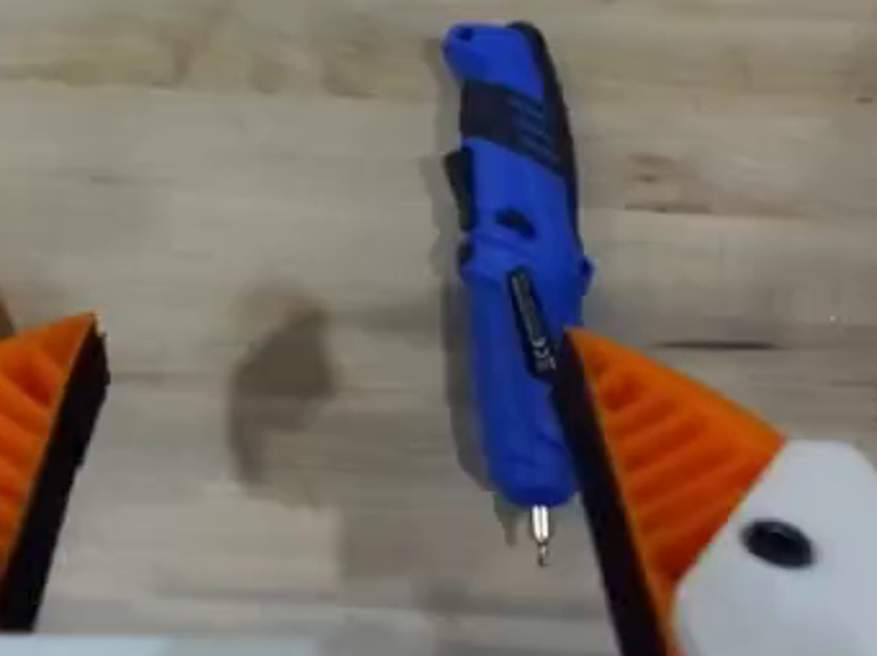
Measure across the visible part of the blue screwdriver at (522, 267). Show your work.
True size ≈ 20.1 cm
Opposite edges: (500, 26), (545, 510)
Size in pixels = √((545 − 500)² + (510 − 26)²) = 486 px
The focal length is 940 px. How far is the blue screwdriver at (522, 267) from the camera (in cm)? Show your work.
Distance = focal length × true size / size in pixels = 940 × 20.1 / 486 = 38.9 cm
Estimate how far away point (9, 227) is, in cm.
43.0
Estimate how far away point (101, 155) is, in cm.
43.3
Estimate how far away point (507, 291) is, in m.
0.380
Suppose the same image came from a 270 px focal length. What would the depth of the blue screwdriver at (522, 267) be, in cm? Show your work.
Distance = focal length × true size / size in pixels = 270 × 20.1 / 486 = 11.2 cm
